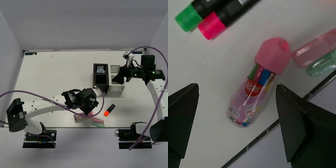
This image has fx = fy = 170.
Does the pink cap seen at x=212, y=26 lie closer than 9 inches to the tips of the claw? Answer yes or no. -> yes
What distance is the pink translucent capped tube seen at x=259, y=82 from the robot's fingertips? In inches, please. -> 3.2
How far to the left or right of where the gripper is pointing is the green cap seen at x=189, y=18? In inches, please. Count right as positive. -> -2.7
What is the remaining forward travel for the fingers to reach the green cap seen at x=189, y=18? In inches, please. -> 4.7
